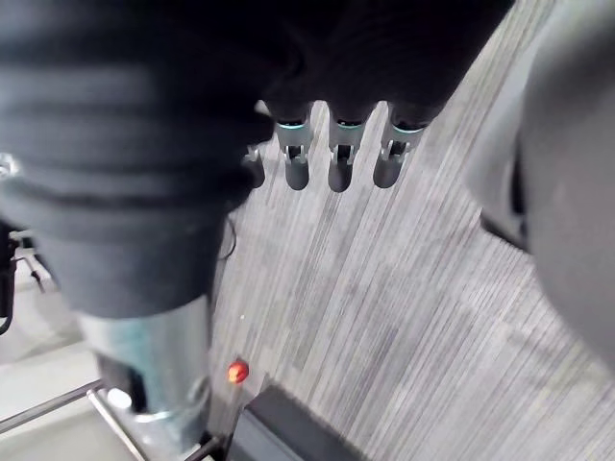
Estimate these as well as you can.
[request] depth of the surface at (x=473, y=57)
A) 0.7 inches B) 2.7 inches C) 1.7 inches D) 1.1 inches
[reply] B
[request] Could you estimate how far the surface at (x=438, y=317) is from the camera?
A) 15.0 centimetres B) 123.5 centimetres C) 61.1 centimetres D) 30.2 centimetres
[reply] C
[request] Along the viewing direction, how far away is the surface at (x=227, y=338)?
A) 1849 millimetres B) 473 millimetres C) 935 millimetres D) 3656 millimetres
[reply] C
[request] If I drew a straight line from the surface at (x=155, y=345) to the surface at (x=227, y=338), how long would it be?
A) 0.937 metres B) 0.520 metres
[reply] A
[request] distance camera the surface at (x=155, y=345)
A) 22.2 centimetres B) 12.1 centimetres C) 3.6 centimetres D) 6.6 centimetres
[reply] D
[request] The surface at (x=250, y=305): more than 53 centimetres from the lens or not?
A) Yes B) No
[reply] A
